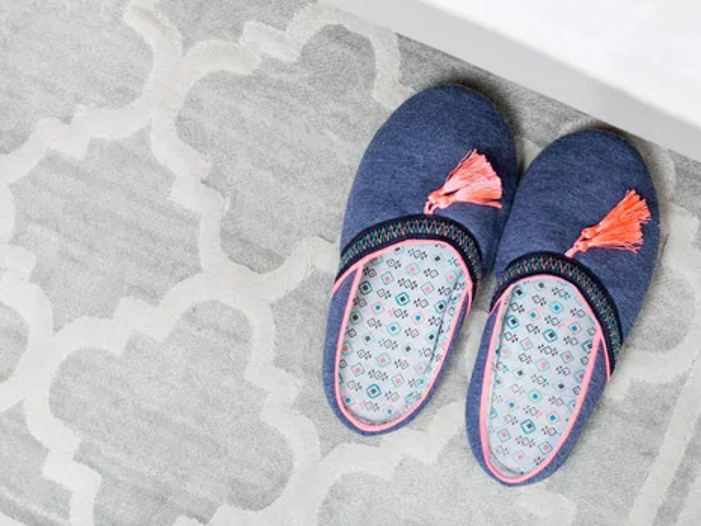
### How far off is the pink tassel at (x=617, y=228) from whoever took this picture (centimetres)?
Around 94.9 cm.

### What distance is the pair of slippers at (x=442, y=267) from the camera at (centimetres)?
Somewhere near 97.0 cm.

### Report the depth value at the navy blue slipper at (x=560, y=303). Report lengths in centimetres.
Depth: 96.2 cm.

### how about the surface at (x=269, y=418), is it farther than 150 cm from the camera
Nope

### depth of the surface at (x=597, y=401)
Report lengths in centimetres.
It's 97.9 cm away.

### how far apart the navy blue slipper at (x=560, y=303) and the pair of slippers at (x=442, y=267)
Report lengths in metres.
Best guess: 0.088 m.

